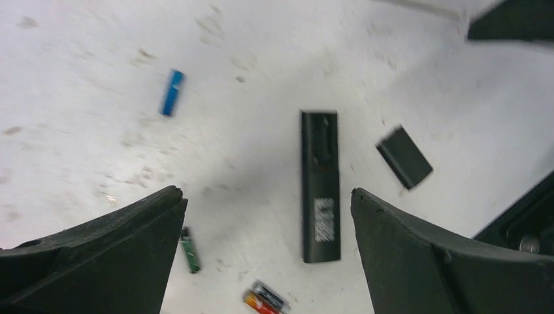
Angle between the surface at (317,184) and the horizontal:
2 degrees
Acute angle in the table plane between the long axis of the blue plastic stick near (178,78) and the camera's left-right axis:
76 degrees
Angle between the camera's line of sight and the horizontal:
78 degrees
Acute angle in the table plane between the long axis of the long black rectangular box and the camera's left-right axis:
90 degrees
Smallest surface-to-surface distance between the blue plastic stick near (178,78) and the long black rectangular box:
12 cm
